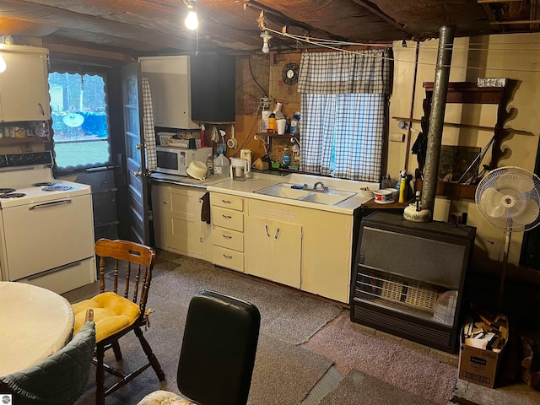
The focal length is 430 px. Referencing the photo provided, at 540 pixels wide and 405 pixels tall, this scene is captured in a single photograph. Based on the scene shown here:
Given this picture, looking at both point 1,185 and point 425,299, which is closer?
point 425,299

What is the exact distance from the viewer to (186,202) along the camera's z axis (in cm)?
434

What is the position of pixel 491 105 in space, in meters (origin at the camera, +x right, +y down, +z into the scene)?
(1.62, -0.71, 3.12)

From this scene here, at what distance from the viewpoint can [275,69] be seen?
4.16 meters

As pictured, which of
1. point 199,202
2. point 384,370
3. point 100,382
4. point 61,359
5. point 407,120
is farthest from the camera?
point 199,202

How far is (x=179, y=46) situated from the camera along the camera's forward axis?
14.0 feet

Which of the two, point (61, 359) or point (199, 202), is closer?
point (61, 359)

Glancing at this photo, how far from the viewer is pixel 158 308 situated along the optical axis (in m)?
3.42

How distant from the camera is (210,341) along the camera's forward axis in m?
1.65

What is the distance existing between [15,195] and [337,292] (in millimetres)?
2712

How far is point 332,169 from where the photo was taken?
4012 mm

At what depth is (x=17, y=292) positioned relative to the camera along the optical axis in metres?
2.15

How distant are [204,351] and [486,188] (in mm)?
2144

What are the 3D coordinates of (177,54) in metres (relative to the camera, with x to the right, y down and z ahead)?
(-1.00, -1.60, 4.61)

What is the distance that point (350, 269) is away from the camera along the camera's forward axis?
132 inches

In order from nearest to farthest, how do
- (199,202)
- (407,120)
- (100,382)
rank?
(100,382) < (407,120) < (199,202)

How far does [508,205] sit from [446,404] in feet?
4.21

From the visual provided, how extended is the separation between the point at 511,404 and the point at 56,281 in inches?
135

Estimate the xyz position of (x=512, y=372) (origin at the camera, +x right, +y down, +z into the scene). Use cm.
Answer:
(149, 104, 261)

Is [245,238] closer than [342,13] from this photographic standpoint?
No

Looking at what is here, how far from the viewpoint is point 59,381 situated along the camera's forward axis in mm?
1403

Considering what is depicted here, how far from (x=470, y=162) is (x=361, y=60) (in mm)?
1215

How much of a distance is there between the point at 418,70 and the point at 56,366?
3.13m
